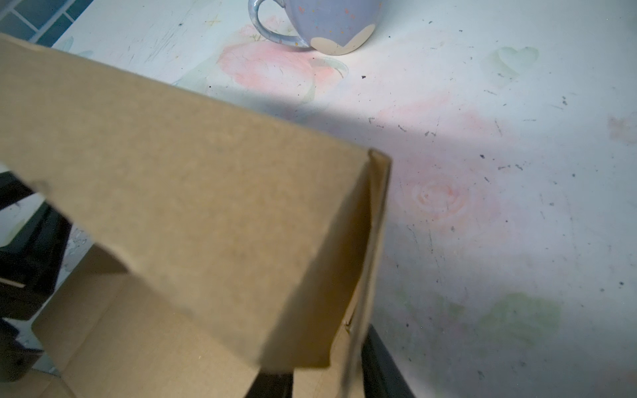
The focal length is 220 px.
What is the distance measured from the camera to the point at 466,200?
17.9 centimetres

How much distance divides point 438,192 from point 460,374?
119 millimetres

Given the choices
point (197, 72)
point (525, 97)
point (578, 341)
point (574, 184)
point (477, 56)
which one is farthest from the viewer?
point (197, 72)

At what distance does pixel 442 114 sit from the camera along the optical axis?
8.24 inches

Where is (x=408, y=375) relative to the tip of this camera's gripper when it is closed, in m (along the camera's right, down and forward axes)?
(0.056, 0.052, 0.052)

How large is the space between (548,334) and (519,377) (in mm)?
32

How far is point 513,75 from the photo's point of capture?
0.211 meters

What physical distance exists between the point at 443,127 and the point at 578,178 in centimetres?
10.3

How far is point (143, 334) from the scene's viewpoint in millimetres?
175

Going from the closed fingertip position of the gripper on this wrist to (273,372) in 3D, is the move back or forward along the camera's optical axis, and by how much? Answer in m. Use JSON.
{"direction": "back", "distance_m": 0.028}

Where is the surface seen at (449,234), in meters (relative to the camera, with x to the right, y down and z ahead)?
(0.096, 0.019, 0.172)

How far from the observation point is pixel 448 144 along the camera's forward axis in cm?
19.8

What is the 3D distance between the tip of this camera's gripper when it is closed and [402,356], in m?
0.088

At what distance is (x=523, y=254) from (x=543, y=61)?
180mm

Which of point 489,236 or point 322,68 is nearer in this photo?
point 489,236

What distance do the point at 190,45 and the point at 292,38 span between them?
18.3 cm

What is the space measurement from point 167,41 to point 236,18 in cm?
11.4

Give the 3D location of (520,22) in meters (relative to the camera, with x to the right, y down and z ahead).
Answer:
(0.202, -0.180, 0.231)

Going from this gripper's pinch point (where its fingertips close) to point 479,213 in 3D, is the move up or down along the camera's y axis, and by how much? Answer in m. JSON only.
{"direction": "up", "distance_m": 0.047}

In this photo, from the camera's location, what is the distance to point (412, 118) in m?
0.214

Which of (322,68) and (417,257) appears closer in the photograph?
(417,257)

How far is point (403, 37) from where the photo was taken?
252 millimetres

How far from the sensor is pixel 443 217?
6.98 inches

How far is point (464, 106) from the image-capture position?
208 millimetres

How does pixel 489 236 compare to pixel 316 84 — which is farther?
pixel 316 84

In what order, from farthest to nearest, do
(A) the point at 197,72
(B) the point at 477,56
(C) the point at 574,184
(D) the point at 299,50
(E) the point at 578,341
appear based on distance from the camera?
(A) the point at 197,72 > (D) the point at 299,50 > (B) the point at 477,56 > (C) the point at 574,184 > (E) the point at 578,341

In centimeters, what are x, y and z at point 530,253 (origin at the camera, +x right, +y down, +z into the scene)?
(14.5, 3.0, 15.8)
